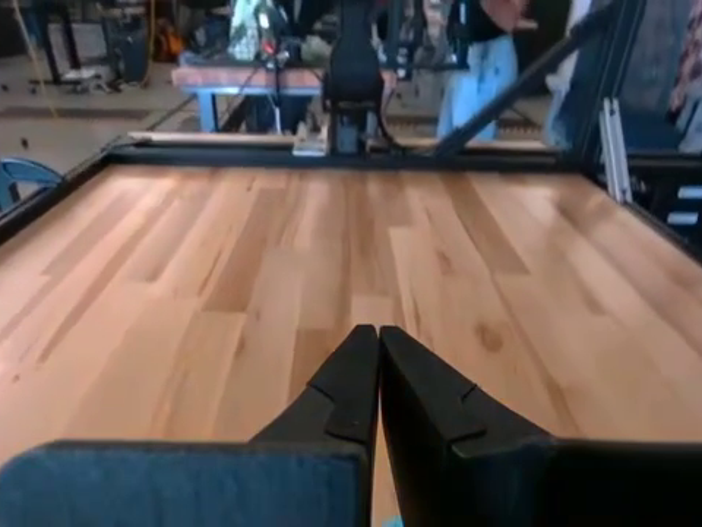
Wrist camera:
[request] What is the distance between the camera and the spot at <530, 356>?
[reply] 35.8cm
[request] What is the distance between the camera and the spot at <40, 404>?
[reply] 29.7cm
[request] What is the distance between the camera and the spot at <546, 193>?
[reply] 65.9cm
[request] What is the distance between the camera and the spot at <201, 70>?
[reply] 165.2cm
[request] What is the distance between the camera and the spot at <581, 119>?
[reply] 70.2cm
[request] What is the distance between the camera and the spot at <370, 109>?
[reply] 69.4cm
